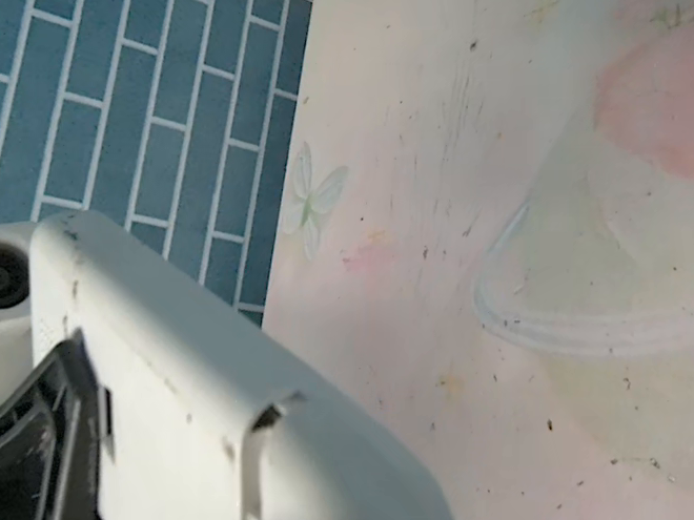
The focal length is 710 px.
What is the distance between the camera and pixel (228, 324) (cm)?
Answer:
12.1 cm
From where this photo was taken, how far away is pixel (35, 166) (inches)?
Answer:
25.3 in
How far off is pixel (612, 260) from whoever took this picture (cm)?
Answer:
35.1 cm
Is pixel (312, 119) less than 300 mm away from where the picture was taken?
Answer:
no
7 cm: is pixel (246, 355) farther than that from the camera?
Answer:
yes
